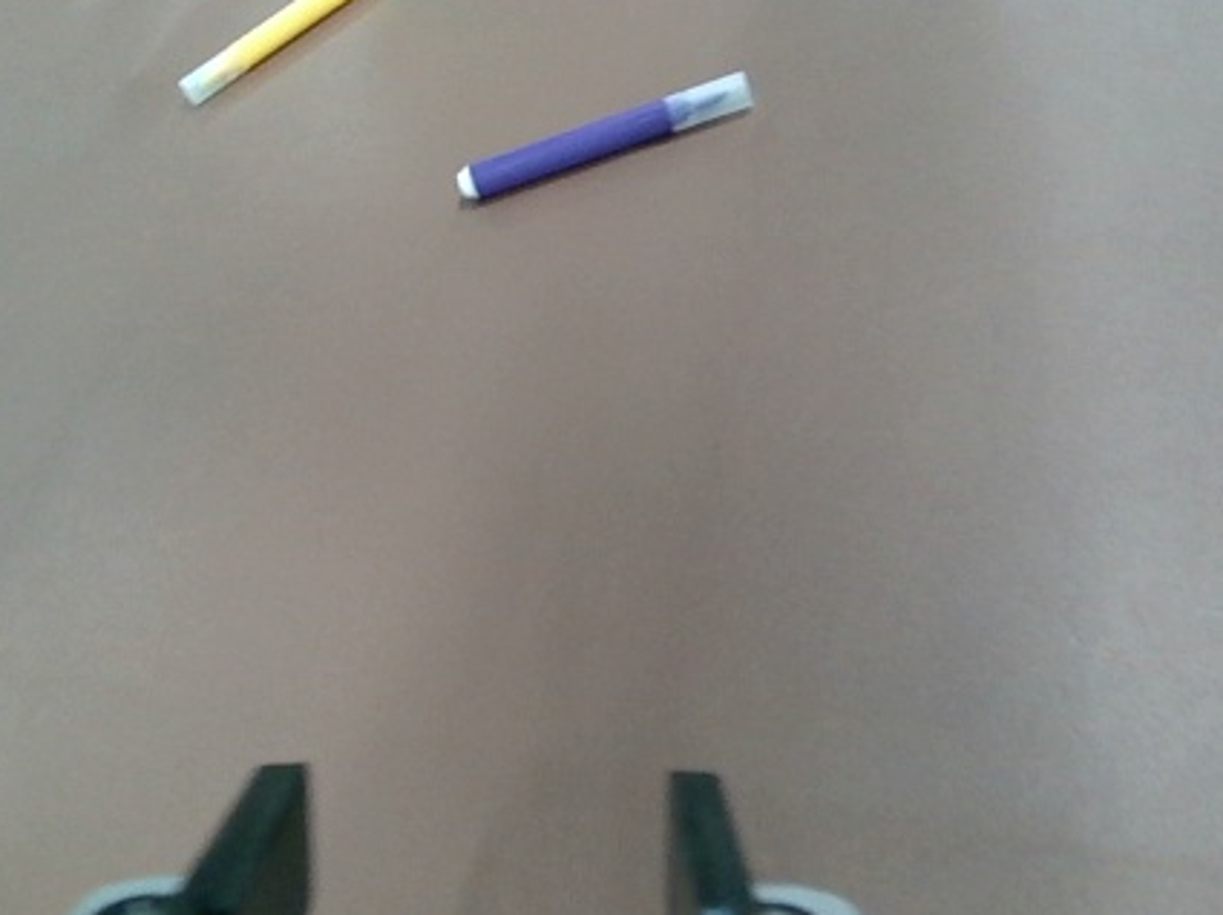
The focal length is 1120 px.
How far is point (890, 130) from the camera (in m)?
0.450
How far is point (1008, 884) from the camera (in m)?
0.272
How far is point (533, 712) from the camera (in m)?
0.337
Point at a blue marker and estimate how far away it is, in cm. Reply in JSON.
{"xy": [723, 96], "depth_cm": 48.1}
